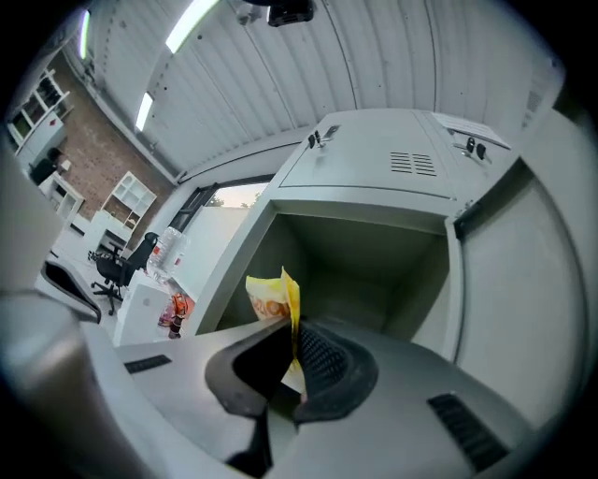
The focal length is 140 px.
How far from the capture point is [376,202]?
0.15 metres

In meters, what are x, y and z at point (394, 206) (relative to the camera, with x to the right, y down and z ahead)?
(0.105, -0.040, 0.136)

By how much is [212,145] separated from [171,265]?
2276 millimetres

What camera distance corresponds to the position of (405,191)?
14.2 cm

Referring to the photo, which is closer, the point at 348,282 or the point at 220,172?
the point at 348,282

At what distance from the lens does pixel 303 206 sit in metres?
0.20

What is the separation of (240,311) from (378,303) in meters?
0.43

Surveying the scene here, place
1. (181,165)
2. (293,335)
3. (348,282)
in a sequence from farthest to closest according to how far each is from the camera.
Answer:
(181,165) > (348,282) > (293,335)

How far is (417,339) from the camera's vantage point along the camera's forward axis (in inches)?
5.74

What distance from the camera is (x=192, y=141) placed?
1989mm

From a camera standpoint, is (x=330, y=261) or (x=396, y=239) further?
(x=330, y=261)

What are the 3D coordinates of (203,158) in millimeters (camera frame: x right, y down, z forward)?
(-2027, -1771, 2388)

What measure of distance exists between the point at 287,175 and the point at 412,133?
0.28m

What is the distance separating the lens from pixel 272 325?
0.09 m

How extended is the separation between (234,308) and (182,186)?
171.47 inches

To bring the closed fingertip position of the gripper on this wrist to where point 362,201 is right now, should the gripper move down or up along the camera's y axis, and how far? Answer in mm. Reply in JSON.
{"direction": "up", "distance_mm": 101}

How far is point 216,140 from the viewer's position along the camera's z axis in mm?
1892

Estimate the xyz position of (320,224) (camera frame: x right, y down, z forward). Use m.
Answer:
(0.034, -0.029, 0.229)

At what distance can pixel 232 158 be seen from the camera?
1.88 m

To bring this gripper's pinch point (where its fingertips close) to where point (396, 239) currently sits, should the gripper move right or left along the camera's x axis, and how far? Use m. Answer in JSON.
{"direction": "right", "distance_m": 0.154}

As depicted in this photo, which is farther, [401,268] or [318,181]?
[401,268]

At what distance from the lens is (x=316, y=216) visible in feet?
0.67

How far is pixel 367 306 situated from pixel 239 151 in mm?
2438

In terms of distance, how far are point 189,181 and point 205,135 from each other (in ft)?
5.46

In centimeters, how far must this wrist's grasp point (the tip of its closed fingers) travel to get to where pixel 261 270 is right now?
15.5

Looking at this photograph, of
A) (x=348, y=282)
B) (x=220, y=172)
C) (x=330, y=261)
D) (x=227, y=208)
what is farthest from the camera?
(x=220, y=172)

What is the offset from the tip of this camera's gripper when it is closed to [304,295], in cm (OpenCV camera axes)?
(2.5, 13.9, 39.0)
